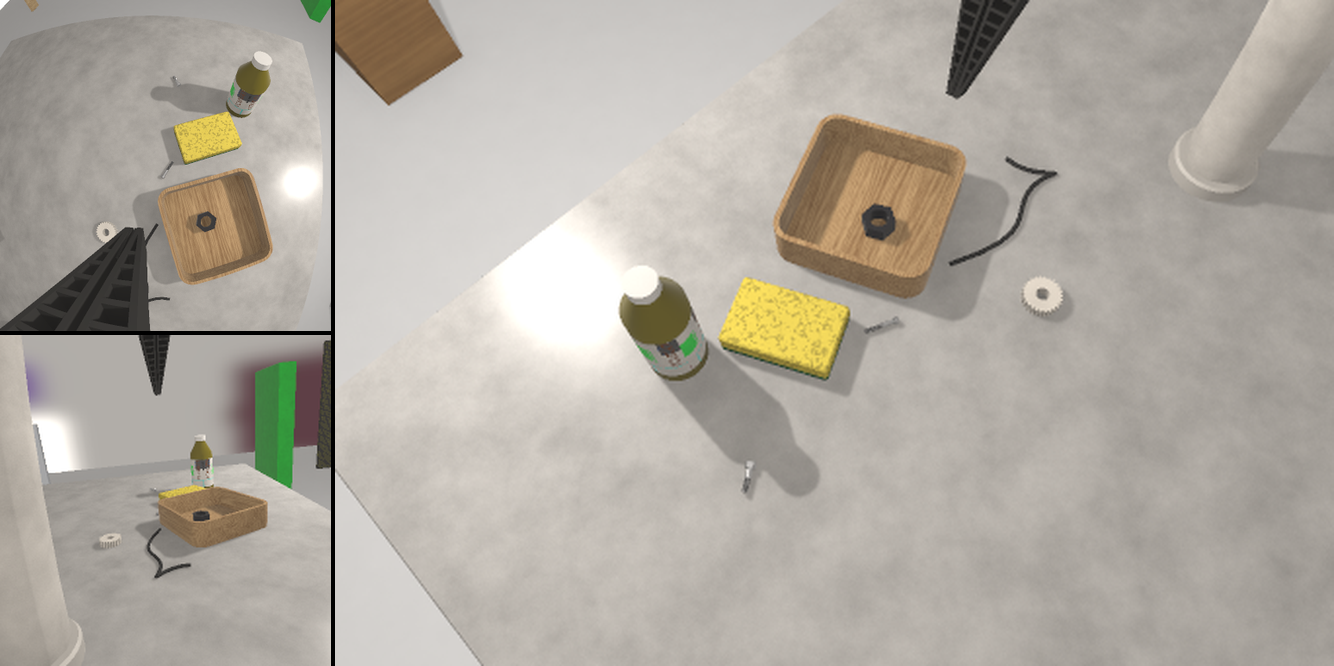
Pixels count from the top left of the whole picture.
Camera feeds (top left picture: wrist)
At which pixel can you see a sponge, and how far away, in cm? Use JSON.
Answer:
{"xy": [207, 137], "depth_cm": 34.2}

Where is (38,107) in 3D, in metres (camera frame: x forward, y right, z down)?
(0.432, -0.349, -0.154)

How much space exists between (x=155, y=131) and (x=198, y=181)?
0.459ft

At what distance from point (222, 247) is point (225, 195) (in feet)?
0.32

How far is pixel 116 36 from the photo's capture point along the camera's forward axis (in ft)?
1.51

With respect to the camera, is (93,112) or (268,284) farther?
(93,112)

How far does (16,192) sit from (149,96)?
40.6cm

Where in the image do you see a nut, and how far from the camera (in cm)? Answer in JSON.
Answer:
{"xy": [211, 224], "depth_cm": 31.5}

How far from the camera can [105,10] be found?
1.42m

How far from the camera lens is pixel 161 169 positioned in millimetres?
363

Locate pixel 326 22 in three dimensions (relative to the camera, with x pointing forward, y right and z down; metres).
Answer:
(1.229, 1.813, -1.717)

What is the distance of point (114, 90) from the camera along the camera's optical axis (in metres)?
0.41

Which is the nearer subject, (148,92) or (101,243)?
(101,243)

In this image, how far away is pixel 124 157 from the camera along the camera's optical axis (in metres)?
0.38

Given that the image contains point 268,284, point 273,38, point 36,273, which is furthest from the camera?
point 273,38

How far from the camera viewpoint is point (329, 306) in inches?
27.76

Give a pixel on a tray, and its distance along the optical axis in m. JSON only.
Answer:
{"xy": [232, 230], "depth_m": 0.323}

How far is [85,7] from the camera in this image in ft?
4.89

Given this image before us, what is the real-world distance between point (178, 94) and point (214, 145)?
14.4 cm

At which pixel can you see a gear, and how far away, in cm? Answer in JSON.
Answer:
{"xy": [103, 234], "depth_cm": 33.6}

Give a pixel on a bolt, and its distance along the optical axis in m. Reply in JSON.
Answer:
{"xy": [166, 169], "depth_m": 0.356}

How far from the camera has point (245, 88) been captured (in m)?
0.28

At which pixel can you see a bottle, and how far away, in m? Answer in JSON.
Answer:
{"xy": [249, 85], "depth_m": 0.269}
